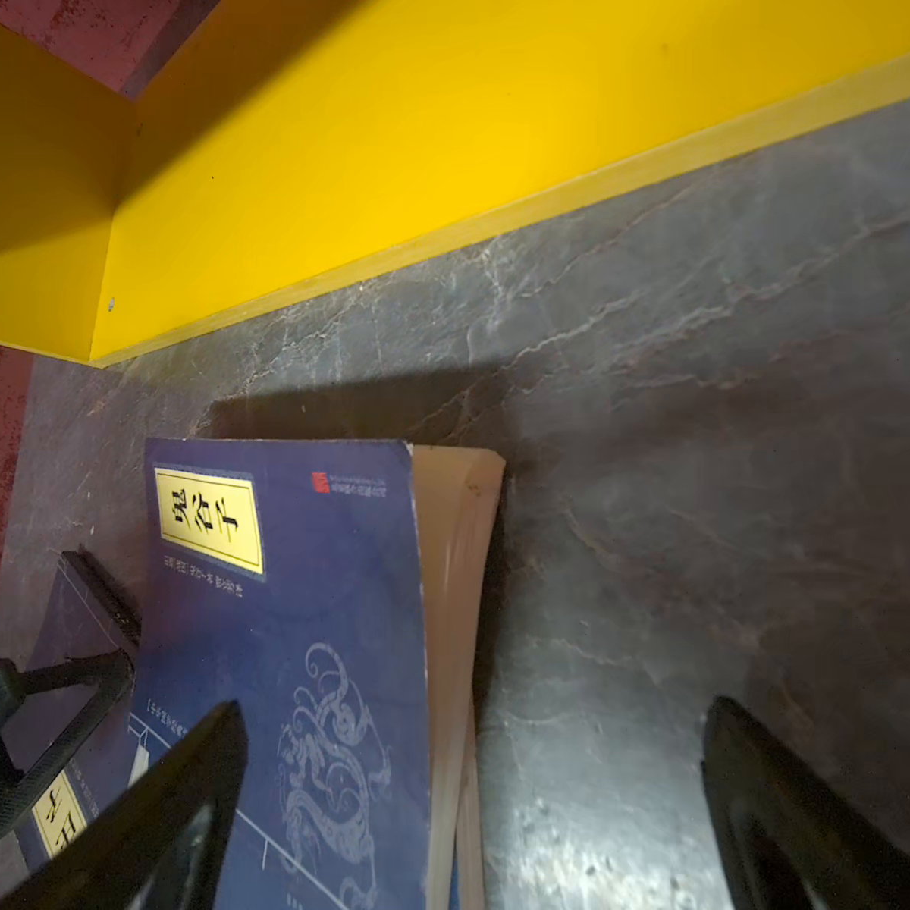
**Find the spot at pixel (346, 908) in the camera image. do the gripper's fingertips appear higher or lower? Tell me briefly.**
In the camera image, the gripper's fingertips appear higher than the spot at pixel (346, 908).

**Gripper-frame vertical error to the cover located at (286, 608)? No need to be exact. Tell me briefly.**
Go 3 cm down.

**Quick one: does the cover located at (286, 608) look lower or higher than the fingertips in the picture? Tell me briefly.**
In the picture, the cover located at (286, 608) appears higher than the fingertips.

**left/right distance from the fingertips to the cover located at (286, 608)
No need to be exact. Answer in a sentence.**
The left/right gap between the gripper fingers and the cover located at (286, 608) measures 6 cm to the left.

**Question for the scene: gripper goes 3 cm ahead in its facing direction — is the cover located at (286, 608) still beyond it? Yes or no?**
Yes

